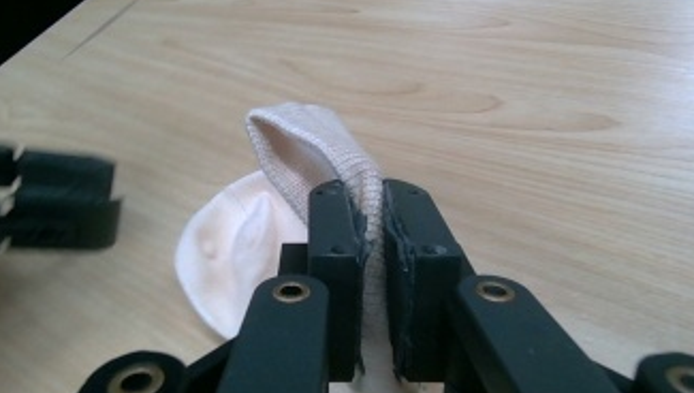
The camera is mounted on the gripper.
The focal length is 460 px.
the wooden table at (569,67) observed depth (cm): 23
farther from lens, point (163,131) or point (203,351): point (163,131)
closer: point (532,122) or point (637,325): point (637,325)
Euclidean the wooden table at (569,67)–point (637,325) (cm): 13
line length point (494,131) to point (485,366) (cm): 17
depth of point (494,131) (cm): 22
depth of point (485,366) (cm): 6
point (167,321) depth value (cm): 19
